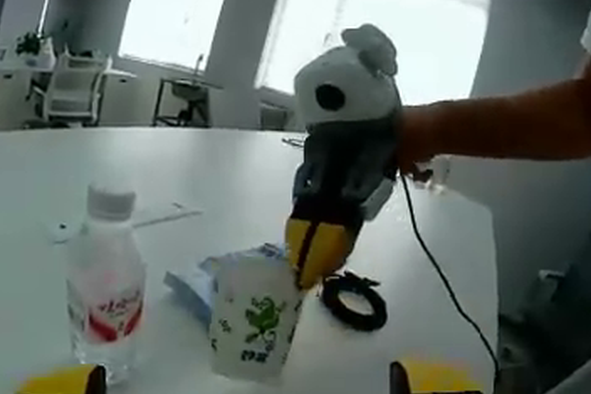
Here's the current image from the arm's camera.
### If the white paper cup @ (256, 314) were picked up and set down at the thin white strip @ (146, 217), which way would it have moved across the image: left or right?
Left

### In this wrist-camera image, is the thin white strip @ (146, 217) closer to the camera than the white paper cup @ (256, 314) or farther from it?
Farther

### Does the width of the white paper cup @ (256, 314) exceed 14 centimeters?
No

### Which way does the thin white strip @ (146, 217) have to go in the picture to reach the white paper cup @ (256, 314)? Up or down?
Down

